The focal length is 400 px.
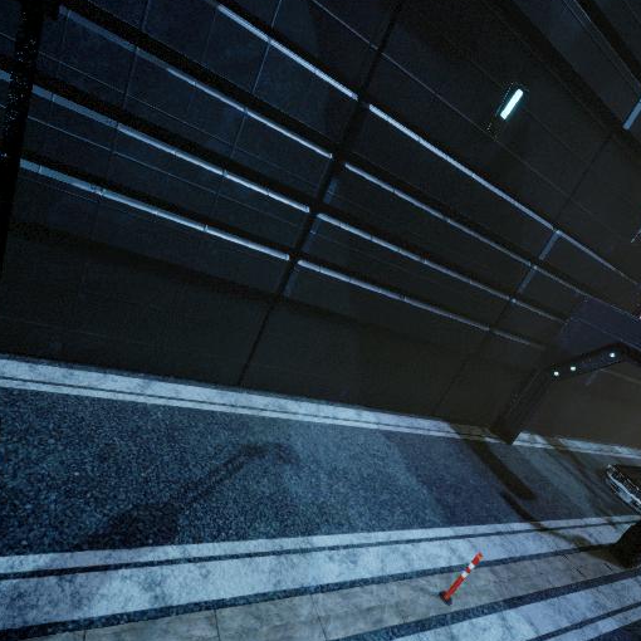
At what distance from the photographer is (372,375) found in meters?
9.93

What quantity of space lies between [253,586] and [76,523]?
2.20 metres

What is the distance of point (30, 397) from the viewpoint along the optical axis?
6.01m

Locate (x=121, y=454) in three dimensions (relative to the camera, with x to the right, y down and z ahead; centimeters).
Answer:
(-285, 194, 574)

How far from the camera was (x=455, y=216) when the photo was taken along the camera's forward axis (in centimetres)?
868

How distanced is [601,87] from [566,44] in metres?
1.42

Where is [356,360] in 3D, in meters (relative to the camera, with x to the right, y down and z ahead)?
(0.86, 0.97, 9.50)

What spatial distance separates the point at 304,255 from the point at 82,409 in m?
4.48

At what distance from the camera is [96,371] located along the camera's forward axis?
23.5 ft

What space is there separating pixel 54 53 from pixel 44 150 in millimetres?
1135

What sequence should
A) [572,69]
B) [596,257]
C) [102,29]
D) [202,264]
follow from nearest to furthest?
1. [102,29]
2. [202,264]
3. [572,69]
4. [596,257]

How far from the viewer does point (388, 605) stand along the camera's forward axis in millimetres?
5235

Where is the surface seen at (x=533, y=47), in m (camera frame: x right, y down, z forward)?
(3.93, -4.99, 7.61)

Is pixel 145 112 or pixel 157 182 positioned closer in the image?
pixel 145 112

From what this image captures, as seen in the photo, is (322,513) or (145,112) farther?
(322,513)

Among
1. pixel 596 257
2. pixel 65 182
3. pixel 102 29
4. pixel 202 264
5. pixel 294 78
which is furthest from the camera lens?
pixel 596 257

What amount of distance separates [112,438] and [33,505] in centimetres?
145

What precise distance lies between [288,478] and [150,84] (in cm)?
618

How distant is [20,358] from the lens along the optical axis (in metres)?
6.67

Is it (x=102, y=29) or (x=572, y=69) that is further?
(x=572, y=69)

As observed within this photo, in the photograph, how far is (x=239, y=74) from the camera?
5.93m

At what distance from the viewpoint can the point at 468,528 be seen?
24.7 ft

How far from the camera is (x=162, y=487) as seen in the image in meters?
5.51
